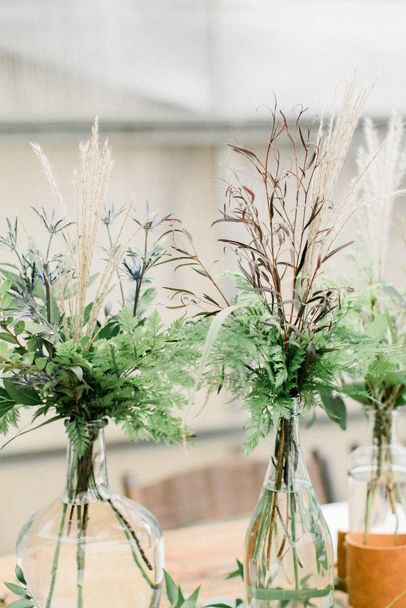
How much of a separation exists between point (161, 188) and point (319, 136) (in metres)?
2.03

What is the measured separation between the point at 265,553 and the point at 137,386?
0.24 metres

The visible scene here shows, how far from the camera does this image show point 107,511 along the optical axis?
897mm

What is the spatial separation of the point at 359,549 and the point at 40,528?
426 millimetres

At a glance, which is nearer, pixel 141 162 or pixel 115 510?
pixel 115 510

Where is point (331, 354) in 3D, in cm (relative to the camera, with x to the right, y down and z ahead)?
(14, 6, 85)

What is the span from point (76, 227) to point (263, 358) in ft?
0.84

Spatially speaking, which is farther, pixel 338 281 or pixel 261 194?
pixel 261 194

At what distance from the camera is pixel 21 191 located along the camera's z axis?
2.65m

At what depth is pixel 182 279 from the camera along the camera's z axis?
284 centimetres

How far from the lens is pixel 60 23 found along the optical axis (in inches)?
104

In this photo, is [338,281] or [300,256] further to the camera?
[338,281]

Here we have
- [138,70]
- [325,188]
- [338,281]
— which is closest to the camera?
[325,188]

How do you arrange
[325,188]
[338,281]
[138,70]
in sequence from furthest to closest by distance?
[138,70] → [338,281] → [325,188]

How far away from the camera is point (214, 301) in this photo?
854 mm

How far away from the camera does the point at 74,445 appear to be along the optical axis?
0.89 metres

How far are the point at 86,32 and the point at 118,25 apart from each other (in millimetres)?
114

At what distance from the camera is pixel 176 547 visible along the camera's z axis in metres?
1.36

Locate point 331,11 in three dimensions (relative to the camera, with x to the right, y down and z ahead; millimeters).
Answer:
(486, -1106, 2949)

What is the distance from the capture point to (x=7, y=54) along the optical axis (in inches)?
102

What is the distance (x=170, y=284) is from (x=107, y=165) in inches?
79.6

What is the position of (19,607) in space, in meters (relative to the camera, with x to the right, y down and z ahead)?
(-0.20, 0.33, 0.84)

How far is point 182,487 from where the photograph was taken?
1692 millimetres
